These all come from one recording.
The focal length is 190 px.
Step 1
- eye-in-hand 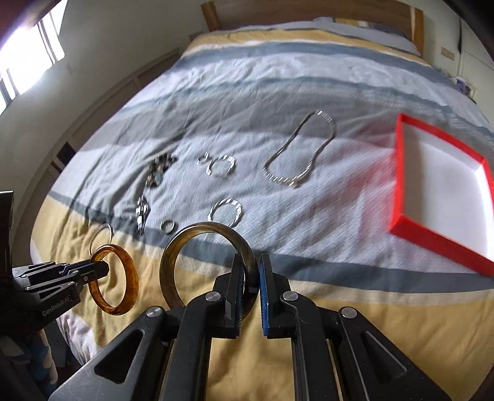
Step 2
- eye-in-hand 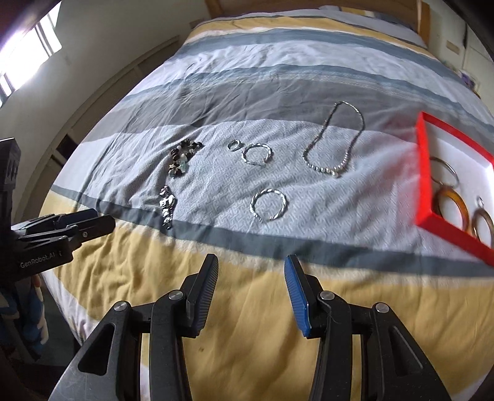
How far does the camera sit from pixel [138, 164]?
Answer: Roughly 291 millimetres
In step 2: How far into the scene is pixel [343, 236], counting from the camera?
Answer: Roughly 172 millimetres
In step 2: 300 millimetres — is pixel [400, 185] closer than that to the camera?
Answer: Yes
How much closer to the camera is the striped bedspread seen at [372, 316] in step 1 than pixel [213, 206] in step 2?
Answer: 95 millimetres
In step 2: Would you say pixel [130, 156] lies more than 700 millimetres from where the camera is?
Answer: No
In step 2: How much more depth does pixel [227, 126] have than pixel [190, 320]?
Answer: Roughly 222 millimetres
